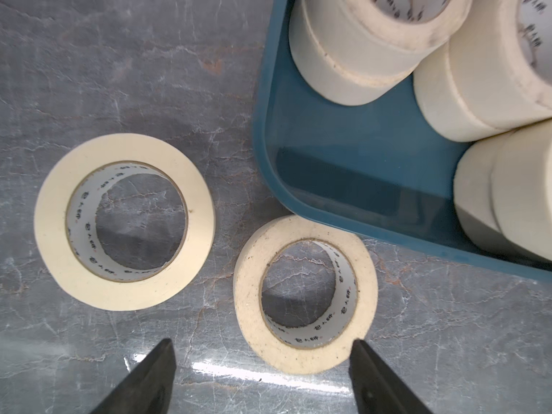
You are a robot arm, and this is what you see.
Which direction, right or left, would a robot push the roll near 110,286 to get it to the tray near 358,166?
Right.

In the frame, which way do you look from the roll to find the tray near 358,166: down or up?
Up.

